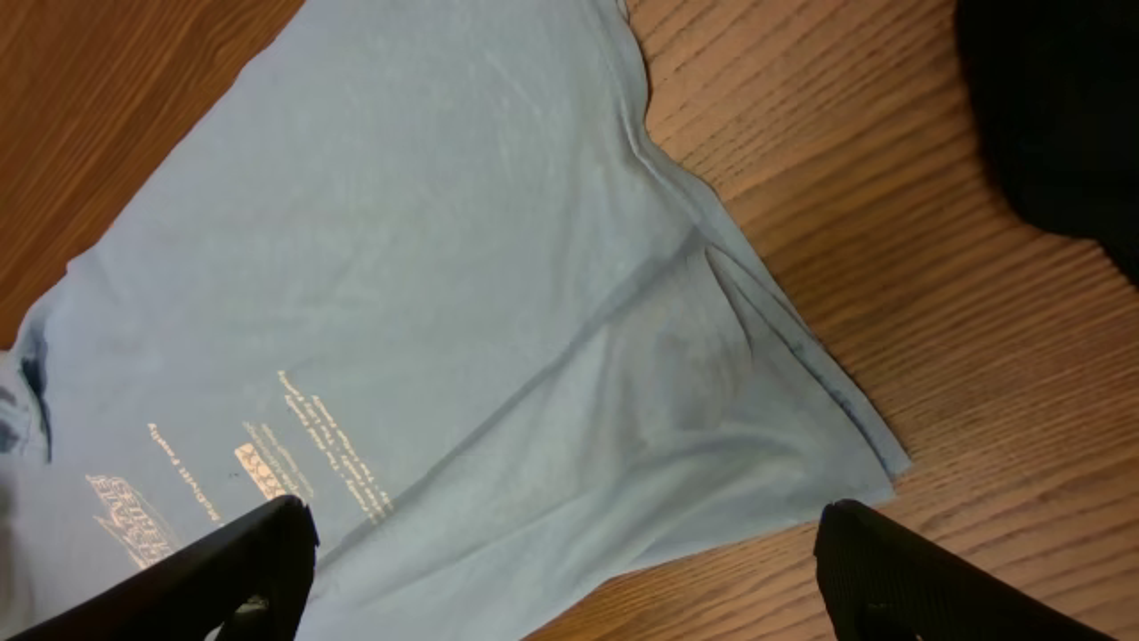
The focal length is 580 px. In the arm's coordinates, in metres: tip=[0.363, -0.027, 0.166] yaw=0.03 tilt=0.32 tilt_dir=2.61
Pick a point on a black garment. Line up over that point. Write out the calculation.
Black garment: pixel (1050, 50)
Where the gripper would land: (672, 301)
Gap right in the image ~ 0.110 m
Gap up in the image ~ 0.092 m
Image right, in the arm's axes = (cos(yaw), sin(yaw)) = (cos(0.03), sin(0.03)) = (1.000, 0.030)
Image up, in the arm's axes = (-sin(yaw), cos(yaw)) = (-0.030, 1.000)
Move = gap right * image right + gap up * image up = 0.110 * (1.000, 0.030) + 0.092 * (-0.030, 1.000) = (0.107, 0.095) m
New position = tip + move = (0.363, -0.027) + (0.107, 0.095) = (0.470, 0.068) m
Length of the move = sqrt(0.107**2 + 0.095**2) = 0.143 m
Lined up already (within 0.02 m)? 0.143 >= 0.02, so no
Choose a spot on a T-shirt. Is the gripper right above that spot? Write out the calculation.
T-shirt: pixel (420, 314)
Where the gripper would land: (672, 301)
Gap right in the image ~ -0.126 m
Gap up in the image ~ -0.016 m
Image right, in the arm's axes = (cos(yaw), sin(yaw)) = (cos(0.03), sin(0.03)) = (1.000, 0.030)
Image up, in the arm's axes = (-sin(yaw), cos(yaw)) = (-0.030, 1.000)
Move = gap right * image right + gap up * image up = -0.126 * (1.000, 0.030) + (-0.016) * (-0.030, 1.000) = (-0.126, -0.020) m
New position = tip + move = (0.363, -0.027) + (-0.126, -0.020) = (0.237, -0.047) m
Length of the move = sqrt((-0.126)**2 + (-0.020)**2) = 0.128 m
Lined up (within 0.02 m)? 0.128 >= 0.02, so no
